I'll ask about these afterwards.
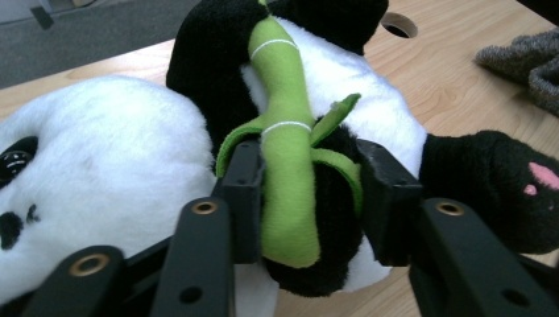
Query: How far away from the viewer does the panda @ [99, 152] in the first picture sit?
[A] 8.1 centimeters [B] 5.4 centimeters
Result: A
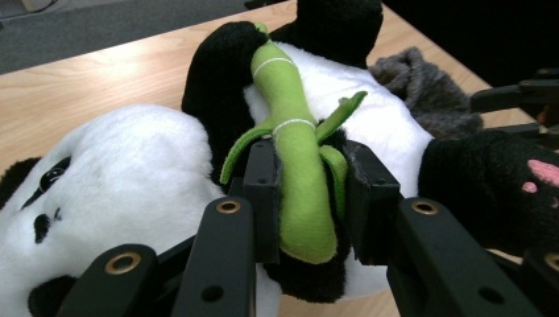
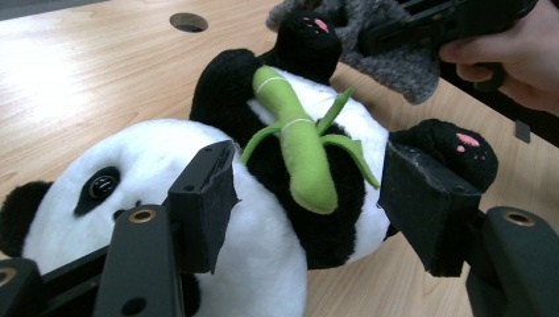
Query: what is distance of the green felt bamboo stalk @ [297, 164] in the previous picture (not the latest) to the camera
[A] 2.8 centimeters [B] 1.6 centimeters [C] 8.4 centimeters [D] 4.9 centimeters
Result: C
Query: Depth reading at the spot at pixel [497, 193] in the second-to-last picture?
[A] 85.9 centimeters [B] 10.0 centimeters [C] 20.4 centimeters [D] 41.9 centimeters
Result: B
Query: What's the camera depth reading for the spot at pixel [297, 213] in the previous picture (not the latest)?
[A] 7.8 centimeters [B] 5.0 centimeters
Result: A
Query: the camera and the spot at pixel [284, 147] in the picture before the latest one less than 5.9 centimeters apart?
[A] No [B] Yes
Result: A
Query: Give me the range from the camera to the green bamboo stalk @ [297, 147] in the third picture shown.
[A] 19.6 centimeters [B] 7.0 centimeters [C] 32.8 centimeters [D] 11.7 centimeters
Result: D
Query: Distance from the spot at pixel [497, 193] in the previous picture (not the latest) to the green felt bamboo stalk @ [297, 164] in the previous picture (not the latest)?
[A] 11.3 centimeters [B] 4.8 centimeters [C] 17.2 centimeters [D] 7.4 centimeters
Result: D
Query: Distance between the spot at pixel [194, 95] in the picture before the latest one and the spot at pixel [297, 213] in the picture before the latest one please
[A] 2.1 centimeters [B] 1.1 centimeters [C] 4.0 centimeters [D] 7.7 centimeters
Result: D
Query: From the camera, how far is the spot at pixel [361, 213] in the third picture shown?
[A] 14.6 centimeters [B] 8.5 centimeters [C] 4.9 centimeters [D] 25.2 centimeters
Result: A
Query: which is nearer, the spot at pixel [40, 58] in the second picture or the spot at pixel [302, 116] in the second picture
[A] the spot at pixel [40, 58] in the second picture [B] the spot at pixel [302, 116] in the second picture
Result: B
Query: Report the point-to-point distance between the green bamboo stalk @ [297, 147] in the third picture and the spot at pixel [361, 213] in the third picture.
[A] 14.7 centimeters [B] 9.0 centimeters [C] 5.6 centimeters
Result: C
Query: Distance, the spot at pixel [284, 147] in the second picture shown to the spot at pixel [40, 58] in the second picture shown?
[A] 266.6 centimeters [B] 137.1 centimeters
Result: B
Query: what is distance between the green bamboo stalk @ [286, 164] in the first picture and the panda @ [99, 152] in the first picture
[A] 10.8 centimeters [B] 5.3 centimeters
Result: B
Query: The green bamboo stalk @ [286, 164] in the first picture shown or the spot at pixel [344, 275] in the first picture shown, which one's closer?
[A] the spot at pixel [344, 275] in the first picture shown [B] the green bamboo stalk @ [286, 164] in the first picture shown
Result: B
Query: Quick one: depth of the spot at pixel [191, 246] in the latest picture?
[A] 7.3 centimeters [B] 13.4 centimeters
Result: A
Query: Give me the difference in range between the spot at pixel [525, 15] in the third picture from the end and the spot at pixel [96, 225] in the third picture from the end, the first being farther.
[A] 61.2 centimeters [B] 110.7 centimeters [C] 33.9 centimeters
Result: C
